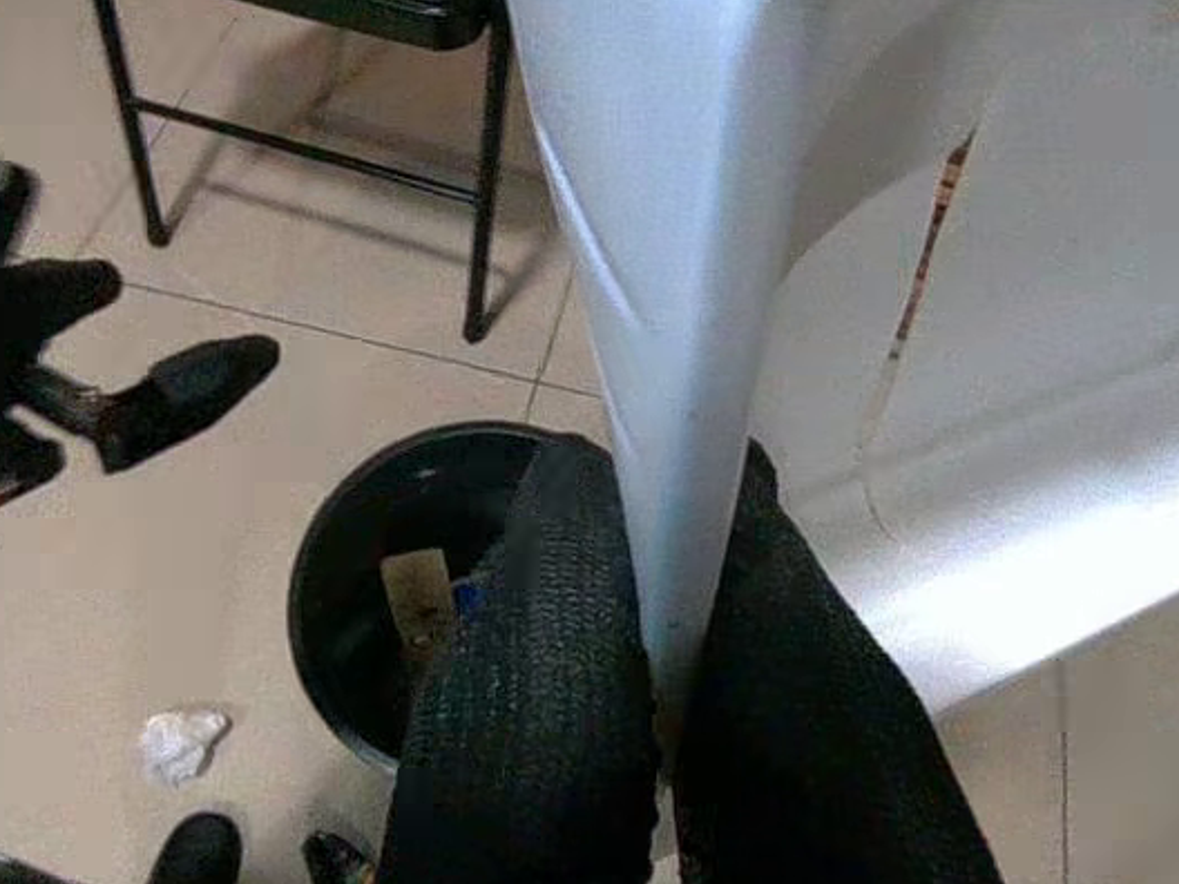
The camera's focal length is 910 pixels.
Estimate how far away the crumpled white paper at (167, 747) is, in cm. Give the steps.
Actual span ~ 6.3 cm
Edges: (139, 747), (217, 747)
Apparent span = 217 - 139 = 78 px
Depth = focal length * actual span / apparent span = 910 * 6.3 / 78 = 73.5 cm
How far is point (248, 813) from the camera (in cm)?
76.3
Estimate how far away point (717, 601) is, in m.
0.065
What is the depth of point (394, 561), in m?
0.721
